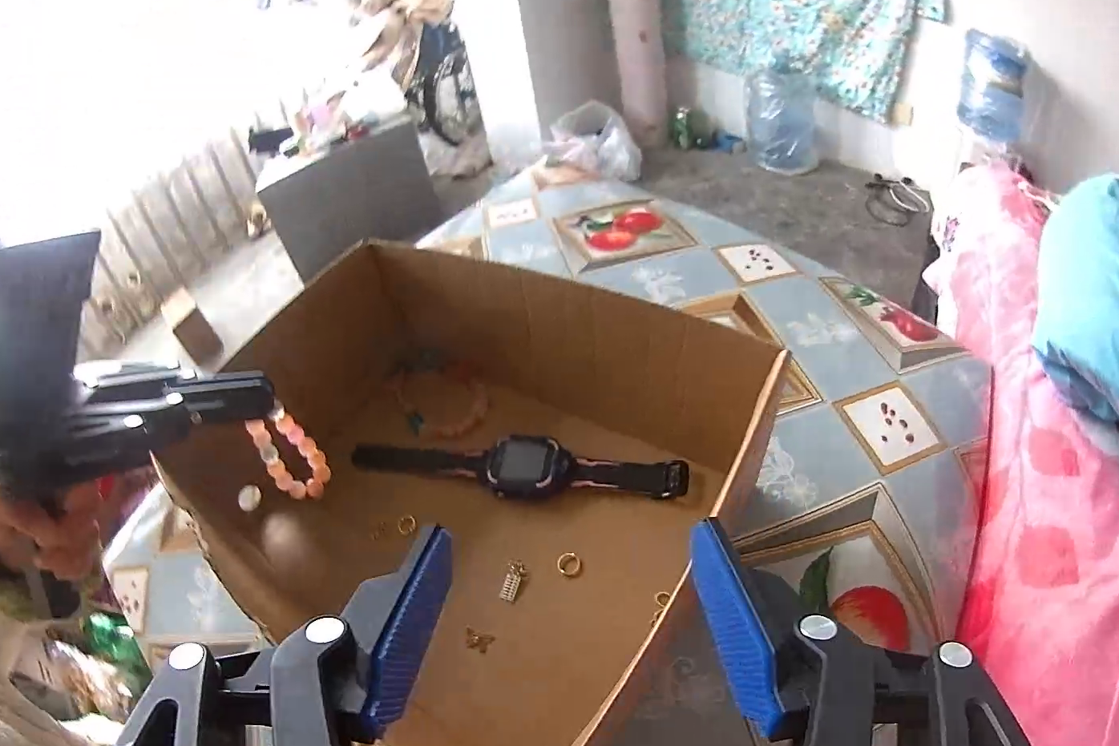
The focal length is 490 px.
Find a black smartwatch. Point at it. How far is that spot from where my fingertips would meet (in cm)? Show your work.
Where the fingertips would meet: pixel (579, 547), depth ~ 12.9 cm
Black smartwatch: pixel (518, 469), depth ~ 28.4 cm
Forward = object depth - fingertip depth = 28.4 - 12.9 = 15.5 cm
Right of the fingertips ~ -3.5 cm
Down from the fingertips ~ -0.3 cm
Total distance = sqrt(forward**2 + right**2 + down**2) = sqrt(15.5**2 + (-3.5)**2 + (-0.3)**2) = 15.9 cm
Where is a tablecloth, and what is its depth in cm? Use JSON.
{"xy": [866, 399], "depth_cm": 29.1}
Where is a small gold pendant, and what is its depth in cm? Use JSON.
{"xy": [511, 581], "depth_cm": 25.2}
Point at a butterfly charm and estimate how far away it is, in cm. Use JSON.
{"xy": [479, 639], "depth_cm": 23.2}
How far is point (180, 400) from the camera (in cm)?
17.6
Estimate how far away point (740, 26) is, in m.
1.364
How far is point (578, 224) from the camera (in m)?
0.493
